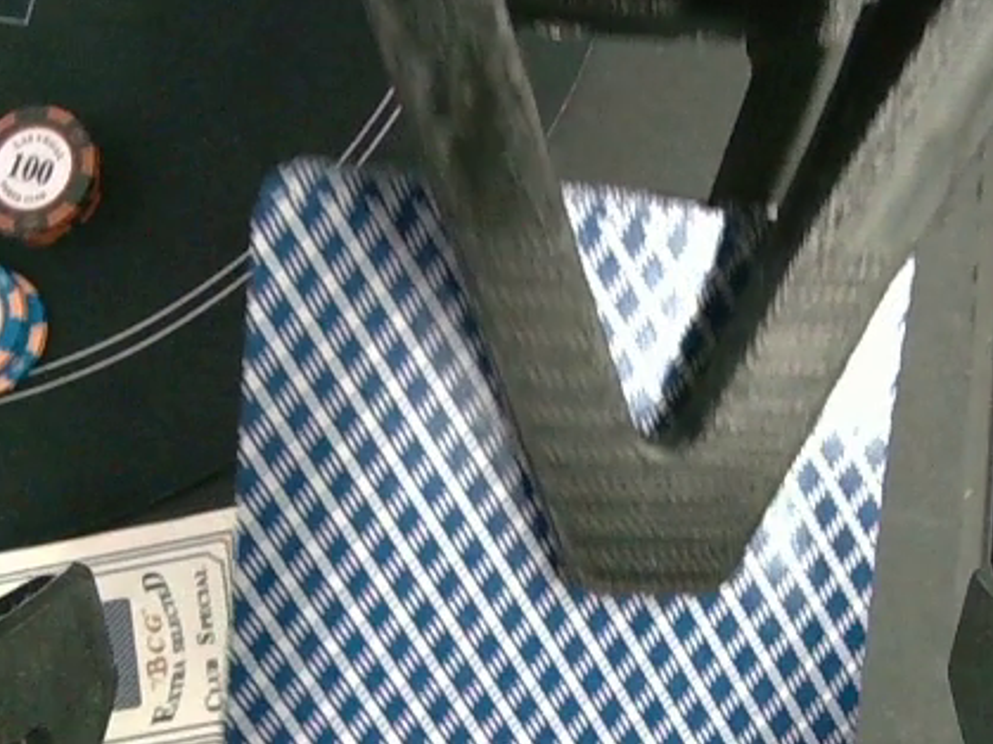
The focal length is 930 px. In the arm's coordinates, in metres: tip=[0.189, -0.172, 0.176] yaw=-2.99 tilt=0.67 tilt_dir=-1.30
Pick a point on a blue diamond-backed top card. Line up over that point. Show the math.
Blue diamond-backed top card: pixel (444, 707)
Where the gripper would land: (529, 630)
Error right in the picture ≈ -0.007 m
Error up in the picture ≈ -0.007 m
Picture right, in the arm's axes = (cos(yaw), sin(yaw)) = (cos(-2.99), sin(-2.99)) = (-0.989, -0.151)
Picture up, in the arm's axes = (-sin(yaw), cos(yaw)) = (0.151, -0.989)
Move = error right * picture right + error up * picture up = -0.007 * (-0.989, -0.151) + (-0.007) * (0.151, -0.989) = (0.006, 0.008) m
Target = tip + move = (0.189, -0.172) + (0.006, 0.008) = (0.195, -0.164) m
Distance to move = sqrt(0.006^2 + 0.008^2) = 0.010 m
Lined up already (within 0.02 m)? 0.010 < 0.02, so yes
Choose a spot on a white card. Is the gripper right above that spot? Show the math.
White card: pixel (159, 574)
Where the gripper would land: (529, 630)
Error right in the picture ≈ -0.116 m
Error up in the picture ≈ -0.006 m (as if seen from straight overhead; perspective puts the point's pixel above the landing spot)
Picture right, in the arm's axes = (cos(yaw), sin(yaw)) = (cos(-2.99), sin(-2.99)) = (-0.989, -0.151)
Picture up, in the arm's axes = (-sin(yaw), cos(yaw)) = (0.151, -0.989)
Move = error right * picture right + error up * picture up = -0.116 * (-0.989, -0.151) + (-0.006) * (0.151, -0.989) = (0.114, 0.023) m
Target = tip + move = (0.189, -0.172) + (0.114, 0.023) = (0.303, -0.149) m
Distance to move = sqrt(0.114^2 + 0.023^2) = 0.116 m
Lined up (within 0.02 m)? 0.116 >= 0.02, so no
